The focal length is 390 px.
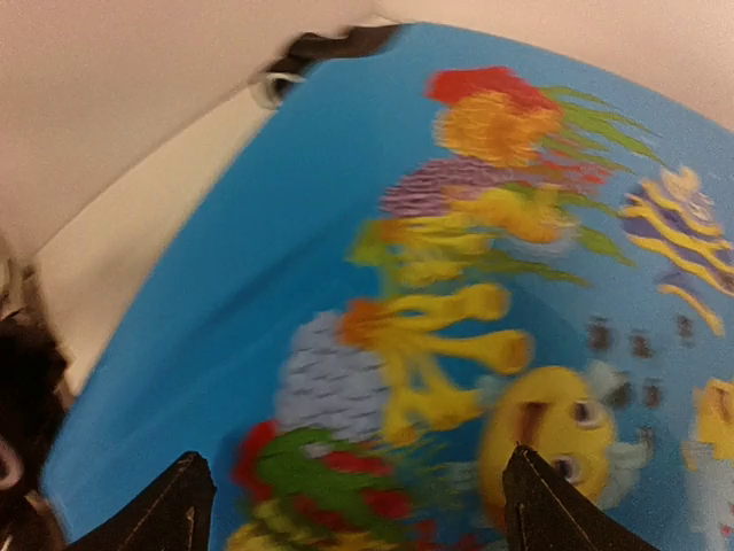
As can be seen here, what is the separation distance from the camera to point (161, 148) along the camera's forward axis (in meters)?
0.513

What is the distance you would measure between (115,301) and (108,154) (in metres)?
0.220

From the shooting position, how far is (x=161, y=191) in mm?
473

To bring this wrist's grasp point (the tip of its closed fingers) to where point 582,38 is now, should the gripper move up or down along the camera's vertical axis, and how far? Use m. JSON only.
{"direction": "up", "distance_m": 0.352}

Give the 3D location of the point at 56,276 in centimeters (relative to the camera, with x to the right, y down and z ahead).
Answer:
(-42.5, 0.0, 44.4)

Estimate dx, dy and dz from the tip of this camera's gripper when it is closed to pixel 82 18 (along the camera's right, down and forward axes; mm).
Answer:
(-329, -359, 226)

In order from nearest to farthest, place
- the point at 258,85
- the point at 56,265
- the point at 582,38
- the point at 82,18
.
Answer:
the point at 82,18
the point at 582,38
the point at 56,265
the point at 258,85

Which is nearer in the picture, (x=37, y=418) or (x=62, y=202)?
(x=37, y=418)

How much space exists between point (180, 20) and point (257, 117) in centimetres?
17.9

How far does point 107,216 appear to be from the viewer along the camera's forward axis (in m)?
0.471

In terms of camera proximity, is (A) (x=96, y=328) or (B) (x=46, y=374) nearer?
(B) (x=46, y=374)

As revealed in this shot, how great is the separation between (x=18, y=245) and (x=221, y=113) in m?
0.374

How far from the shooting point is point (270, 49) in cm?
52.9

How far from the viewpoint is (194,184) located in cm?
46.8

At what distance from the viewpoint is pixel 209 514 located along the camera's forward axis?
90 millimetres

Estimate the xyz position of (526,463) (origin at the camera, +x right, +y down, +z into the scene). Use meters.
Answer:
(0.040, 0.045, 0.081)

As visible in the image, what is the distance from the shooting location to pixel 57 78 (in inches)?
13.60

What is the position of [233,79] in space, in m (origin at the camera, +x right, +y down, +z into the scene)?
(-0.189, -0.297, 0.526)

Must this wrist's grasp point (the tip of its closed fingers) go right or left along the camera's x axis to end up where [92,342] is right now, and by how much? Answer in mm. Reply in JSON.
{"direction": "left", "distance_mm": 315}

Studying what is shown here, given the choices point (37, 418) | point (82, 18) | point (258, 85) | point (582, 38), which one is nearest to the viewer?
point (37, 418)

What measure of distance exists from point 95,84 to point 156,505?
52.8 cm

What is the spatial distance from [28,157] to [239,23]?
34.7 cm

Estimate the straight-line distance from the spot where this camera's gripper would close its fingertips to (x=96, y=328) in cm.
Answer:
43.5

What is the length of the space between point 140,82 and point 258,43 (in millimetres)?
185

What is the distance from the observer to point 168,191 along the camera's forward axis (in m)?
0.470

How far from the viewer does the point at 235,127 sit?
50.3 cm

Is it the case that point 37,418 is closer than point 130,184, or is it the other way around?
point 37,418
